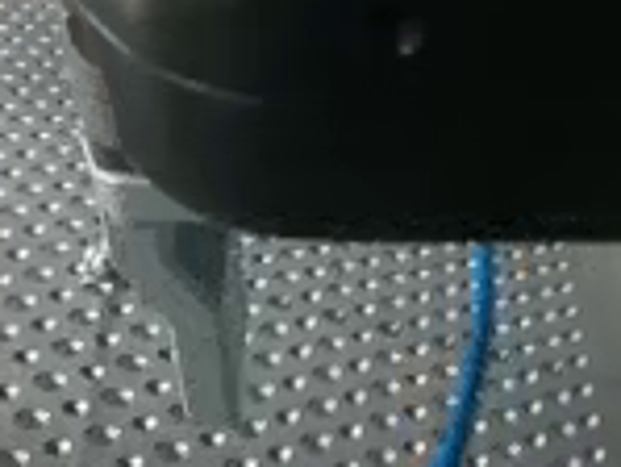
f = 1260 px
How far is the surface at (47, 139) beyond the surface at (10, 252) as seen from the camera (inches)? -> 3.5
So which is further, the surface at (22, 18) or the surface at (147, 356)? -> surface at (22, 18)
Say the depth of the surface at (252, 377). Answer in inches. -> 15.8
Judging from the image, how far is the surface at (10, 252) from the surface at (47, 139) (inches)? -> 3.9
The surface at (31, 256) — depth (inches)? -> 17.2
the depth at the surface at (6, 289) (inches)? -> 16.3
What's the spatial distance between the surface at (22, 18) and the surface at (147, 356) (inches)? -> 12.0
